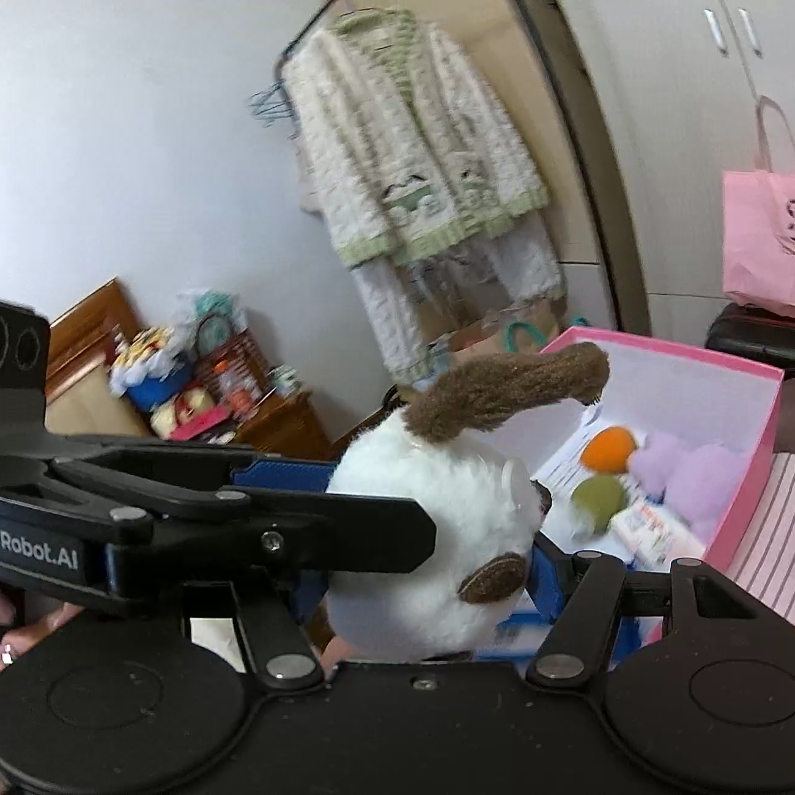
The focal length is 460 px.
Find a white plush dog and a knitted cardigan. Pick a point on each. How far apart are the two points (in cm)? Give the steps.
White plush dog: pixel (480, 498), depth ~ 11.2 cm
Knitted cardigan: pixel (416, 150), depth ~ 87.5 cm
Gap across the image ~ 64.5 cm
Depth gap = 87.5 - 11.2 = 76.3 cm
Straight-line distance = sqrt(gap across the image**2 + depth gap**2) = sqrt(64.5**2 + 76.3**2) = 99.9 cm
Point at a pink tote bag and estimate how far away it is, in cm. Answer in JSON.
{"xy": [792, 249], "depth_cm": 55.6}
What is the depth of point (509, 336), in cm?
115.3
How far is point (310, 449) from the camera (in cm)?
126.4
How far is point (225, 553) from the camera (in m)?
0.082
